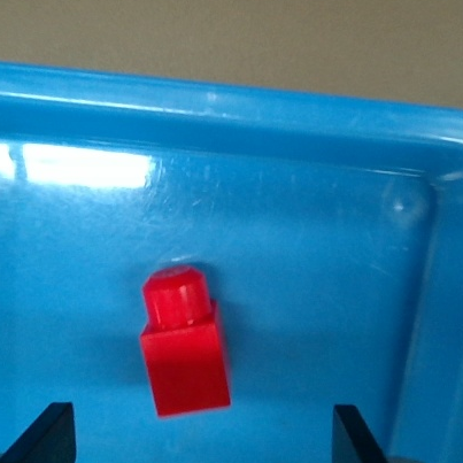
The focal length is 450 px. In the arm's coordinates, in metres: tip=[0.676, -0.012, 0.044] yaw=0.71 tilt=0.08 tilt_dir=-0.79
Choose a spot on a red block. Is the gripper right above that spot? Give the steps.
Red block: at (183, 345)
Going straight down, the gripper lands at: (206, 404)
Gap right in the image: about -0.008 m
Gap up in the image: about 0.027 m
Image right, in the arm's axes = (cos(yaw), sin(yaw)) = (cos(0.71), sin(0.71)) = (0.758, 0.652)
Image up, in the arm's axes = (-sin(yaw), cos(yaw)) = (-0.652, 0.758)
Move = gap right * image right + gap up * image up = -0.008 * (0.758, 0.652) + 0.027 * (-0.652, 0.758) = (-0.024, 0.015) m
Goal = tip + move = (0.676, -0.012) + (-0.024, 0.015) = (0.652, 0.003) m
Distance to move = sqrt((-0.024)^2 + 0.015^2) = 0.028 m
Lined up (within 0.02 m)? 0.028 >= 0.02, so no
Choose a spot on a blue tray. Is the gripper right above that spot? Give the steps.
Blue tray: at (356, 229)
Going straight down, the gripper lands at: (206, 404)
Gap right in the image: about 0.068 m
Gap up in the image: about 0.070 m
Image right, in the arm's axes = (cos(yaw), sin(yaw)) = (cos(0.71), sin(0.71)) = (0.758, 0.652)
Image up, in the arm's axes = (-sin(yaw), cos(yaw)) = (-0.652, 0.758)
Move = gap right * image right + gap up * image up = 0.068 * (0.758, 0.652) + 0.070 * (-0.652, 0.758) = (0.006, 0.097) m
Goal = tip + move = (0.676, -0.012) + (0.006, 0.097) = (0.682, 0.085) m
Distance to move = sqrt(0.006^2 + 0.097^2) = 0.097 m
Lined up (within 0.02 m)? 0.097 >= 0.02, so no
